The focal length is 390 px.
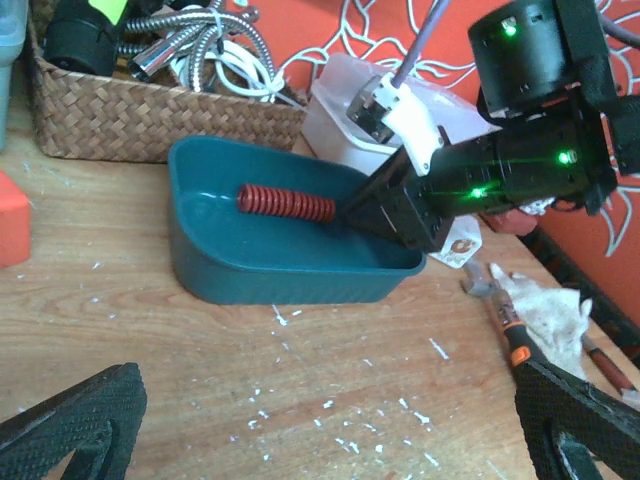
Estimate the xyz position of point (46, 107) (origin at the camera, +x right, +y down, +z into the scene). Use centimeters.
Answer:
(-22.9, -11.2, 31.4)

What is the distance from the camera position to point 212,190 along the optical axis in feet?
1.31

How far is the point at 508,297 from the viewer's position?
0.48m

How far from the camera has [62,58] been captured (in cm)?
29.9

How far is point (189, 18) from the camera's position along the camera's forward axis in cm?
37.8

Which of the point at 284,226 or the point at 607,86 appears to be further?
the point at 284,226

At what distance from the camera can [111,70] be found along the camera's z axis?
330 mm

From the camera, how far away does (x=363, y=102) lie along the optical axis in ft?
0.92

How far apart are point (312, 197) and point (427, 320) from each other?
0.18 m

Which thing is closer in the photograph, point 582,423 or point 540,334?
point 582,423

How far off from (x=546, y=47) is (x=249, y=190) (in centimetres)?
27.3

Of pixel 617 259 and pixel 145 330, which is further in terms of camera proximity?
pixel 617 259

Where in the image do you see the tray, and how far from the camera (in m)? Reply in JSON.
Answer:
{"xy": [290, 279], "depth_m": 0.305}

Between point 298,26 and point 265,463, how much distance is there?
55.5cm

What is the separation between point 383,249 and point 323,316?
119mm

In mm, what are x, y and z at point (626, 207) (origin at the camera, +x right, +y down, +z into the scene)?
(514, -64, 661)

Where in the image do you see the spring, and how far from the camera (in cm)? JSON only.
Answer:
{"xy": [284, 204], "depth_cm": 41.4}

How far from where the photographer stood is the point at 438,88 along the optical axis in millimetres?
650

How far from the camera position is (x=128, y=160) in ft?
1.25
